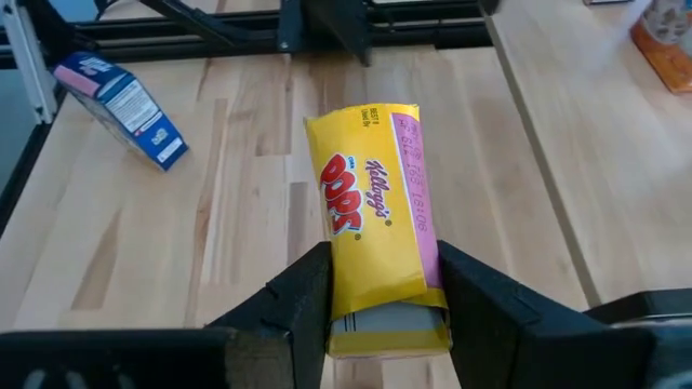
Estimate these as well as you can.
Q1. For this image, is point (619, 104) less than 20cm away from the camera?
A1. No.

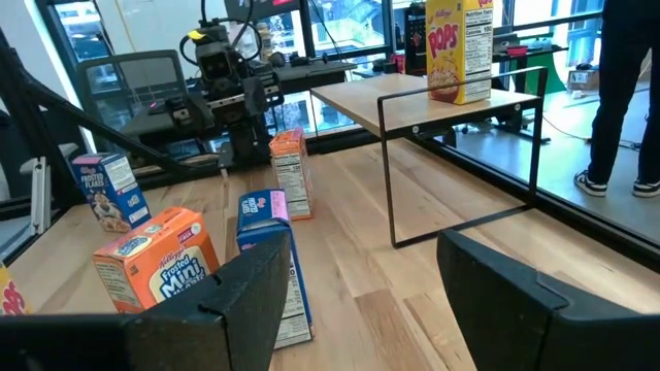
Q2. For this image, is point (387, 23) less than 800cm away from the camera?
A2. Yes.

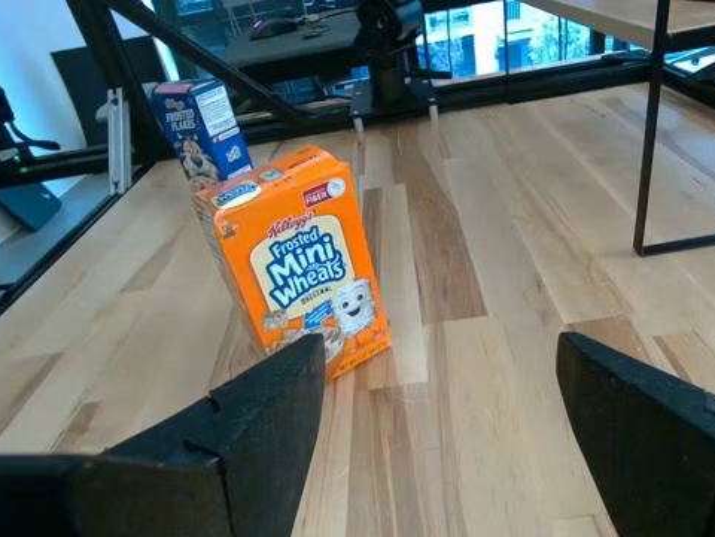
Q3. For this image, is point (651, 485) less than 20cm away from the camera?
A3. Yes.

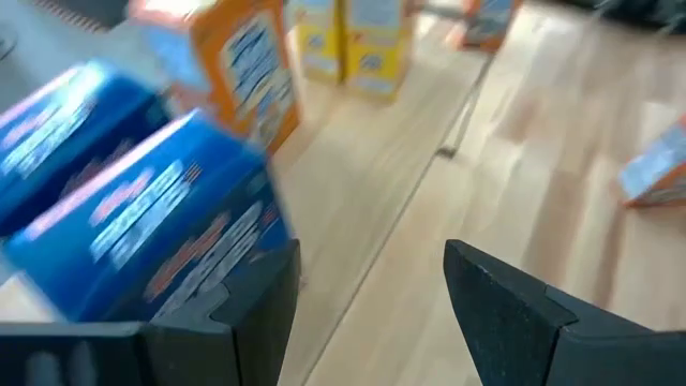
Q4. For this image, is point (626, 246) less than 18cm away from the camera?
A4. No.

